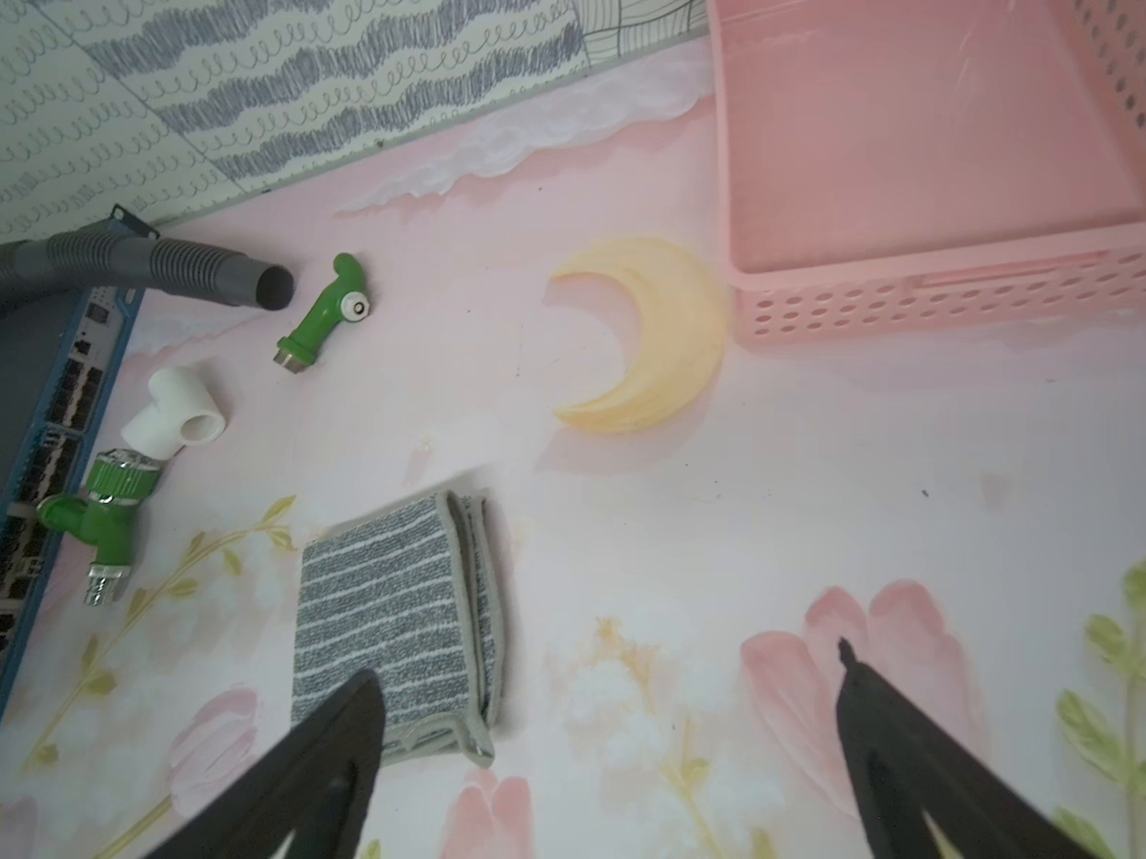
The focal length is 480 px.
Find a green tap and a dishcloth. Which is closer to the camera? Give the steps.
Green tap: pixel (343, 302), depth ≈ 41.3 cm
Dishcloth: pixel (400, 610), depth ≈ 31.2 cm
Depths: 31.2 < 41.3
Closer: dishcloth
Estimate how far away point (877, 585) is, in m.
0.254
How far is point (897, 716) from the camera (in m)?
0.078
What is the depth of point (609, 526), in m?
0.302
